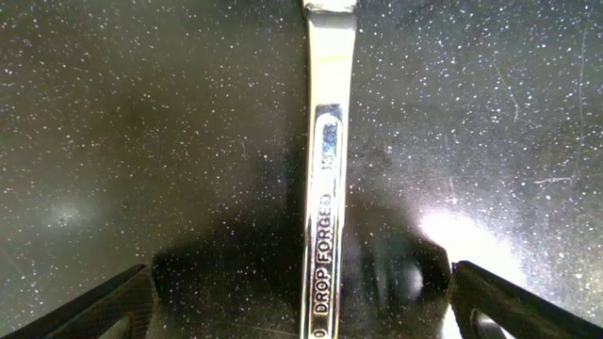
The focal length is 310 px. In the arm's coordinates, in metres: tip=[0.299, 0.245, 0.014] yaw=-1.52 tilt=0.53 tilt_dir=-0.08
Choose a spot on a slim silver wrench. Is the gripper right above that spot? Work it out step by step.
Slim silver wrench: pixel (325, 250)
Where the gripper would land: (295, 283)
Offset right in the image ≈ 0.009 m
Offset up in the image ≈ 0.011 m
Image right, in the arm's axes = (cos(yaw), sin(yaw)) = (cos(-1.52), sin(-1.52)) = (0.051, -0.999)
Image up, in the arm's axes = (-sin(yaw), cos(yaw)) = (0.999, 0.051)
Move = offset right · image right + offset up · image up = 0.009 · (0.051, -0.999) + 0.011 · (0.999, 0.051) = (0.011, -0.008) m
Goal = tip + move = (0.299, 0.245) + (0.011, -0.008) = (0.310, 0.237) m
Distance to move = √(0.011² + (-0.008)²) = 0.014 m
Lined up (within 0.02 m)? 0.014 < 0.02, so yes
